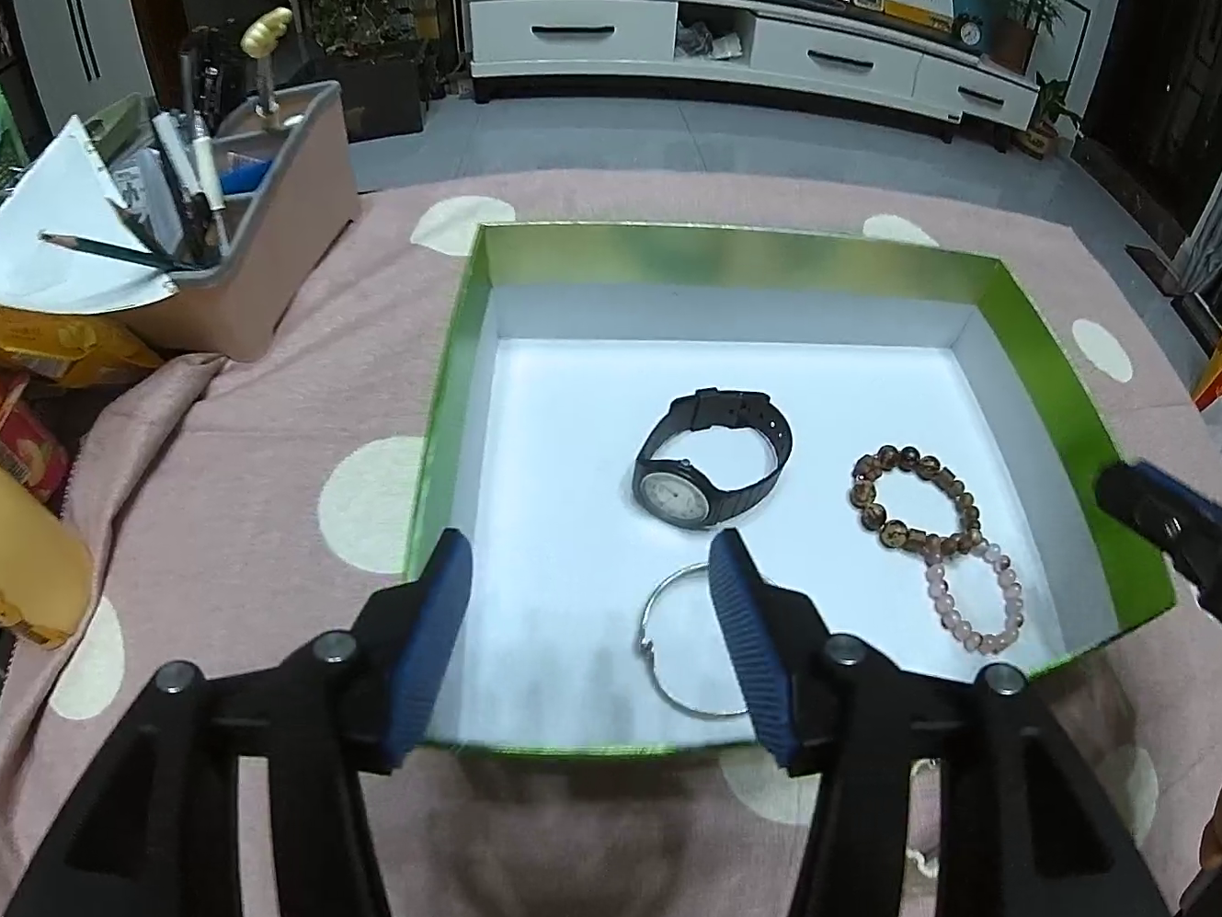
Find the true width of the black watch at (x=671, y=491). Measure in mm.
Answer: 56 millimetres
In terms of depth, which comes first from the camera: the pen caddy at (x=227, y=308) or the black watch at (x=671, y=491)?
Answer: the black watch
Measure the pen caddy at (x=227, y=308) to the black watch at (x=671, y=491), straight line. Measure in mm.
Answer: 242 millimetres
